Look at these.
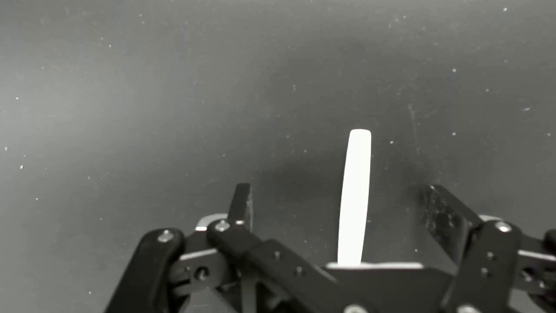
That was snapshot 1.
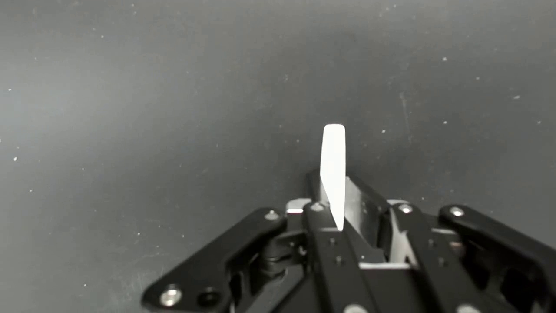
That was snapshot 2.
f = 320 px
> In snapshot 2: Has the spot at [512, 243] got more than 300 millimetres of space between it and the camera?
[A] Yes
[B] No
[B] No
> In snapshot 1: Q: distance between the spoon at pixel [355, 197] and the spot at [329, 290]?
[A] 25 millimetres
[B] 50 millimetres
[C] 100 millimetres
[C] 100 millimetres
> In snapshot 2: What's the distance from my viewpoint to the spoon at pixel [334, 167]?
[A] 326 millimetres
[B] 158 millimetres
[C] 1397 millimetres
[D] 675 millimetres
[B] 158 millimetres
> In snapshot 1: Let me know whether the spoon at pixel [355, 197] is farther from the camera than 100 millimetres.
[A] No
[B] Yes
[B] Yes
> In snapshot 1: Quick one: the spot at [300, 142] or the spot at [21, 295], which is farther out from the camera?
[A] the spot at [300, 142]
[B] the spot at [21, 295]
[B] the spot at [21, 295]
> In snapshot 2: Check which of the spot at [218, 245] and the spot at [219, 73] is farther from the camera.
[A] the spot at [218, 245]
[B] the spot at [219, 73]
[B] the spot at [219, 73]
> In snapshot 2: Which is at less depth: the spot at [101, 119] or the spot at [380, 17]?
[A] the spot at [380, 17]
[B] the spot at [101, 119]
[A] the spot at [380, 17]
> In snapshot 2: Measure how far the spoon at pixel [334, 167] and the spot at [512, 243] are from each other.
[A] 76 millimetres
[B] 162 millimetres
[A] 76 millimetres
